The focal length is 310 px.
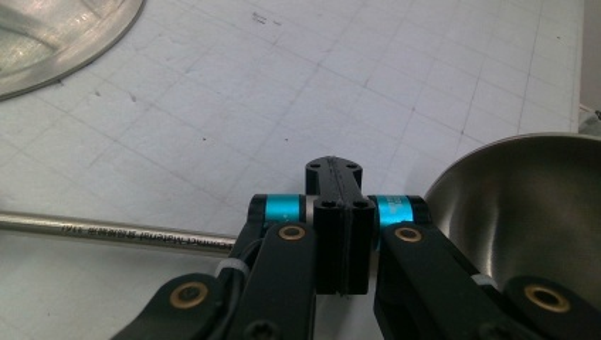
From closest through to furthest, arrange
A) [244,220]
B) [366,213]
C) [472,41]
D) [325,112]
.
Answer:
1. [366,213]
2. [244,220]
3. [325,112]
4. [472,41]

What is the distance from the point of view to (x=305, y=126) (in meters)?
0.128

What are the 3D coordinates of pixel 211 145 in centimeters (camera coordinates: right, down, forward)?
(-3.4, -1.0, 11.8)

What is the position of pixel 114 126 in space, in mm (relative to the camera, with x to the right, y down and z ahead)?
(-71, -17, 117)

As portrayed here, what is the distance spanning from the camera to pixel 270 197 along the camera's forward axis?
82 millimetres

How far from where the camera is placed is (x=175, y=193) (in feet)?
0.353

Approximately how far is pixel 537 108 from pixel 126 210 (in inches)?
7.36

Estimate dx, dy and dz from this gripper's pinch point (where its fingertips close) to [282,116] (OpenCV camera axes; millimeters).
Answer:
(-17, -30, 15)

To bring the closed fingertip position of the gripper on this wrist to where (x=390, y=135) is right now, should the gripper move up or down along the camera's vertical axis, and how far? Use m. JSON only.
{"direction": "up", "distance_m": 0.022}

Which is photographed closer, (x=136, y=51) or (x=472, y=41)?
(x=136, y=51)

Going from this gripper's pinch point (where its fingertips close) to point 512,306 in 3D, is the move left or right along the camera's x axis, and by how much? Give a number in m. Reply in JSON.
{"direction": "right", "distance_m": 0.024}

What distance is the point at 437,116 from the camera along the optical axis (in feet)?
0.458

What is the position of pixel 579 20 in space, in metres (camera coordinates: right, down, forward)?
(0.174, -0.094, 0.192)

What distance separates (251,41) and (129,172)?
8.2cm

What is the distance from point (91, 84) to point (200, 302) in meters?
0.117

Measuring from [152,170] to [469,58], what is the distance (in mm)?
163

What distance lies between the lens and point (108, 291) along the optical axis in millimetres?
91

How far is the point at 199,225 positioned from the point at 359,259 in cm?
5.6

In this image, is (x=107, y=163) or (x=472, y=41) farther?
(x=472, y=41)

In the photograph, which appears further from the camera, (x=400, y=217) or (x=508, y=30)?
(x=508, y=30)

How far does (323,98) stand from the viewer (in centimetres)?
13.6

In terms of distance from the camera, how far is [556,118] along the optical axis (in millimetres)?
149

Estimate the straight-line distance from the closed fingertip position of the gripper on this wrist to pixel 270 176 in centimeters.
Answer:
2.2

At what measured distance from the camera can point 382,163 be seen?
124 millimetres

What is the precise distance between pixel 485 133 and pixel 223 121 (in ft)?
0.379

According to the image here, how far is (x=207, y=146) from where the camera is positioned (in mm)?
118

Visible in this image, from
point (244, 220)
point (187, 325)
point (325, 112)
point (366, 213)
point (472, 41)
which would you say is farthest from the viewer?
point (472, 41)
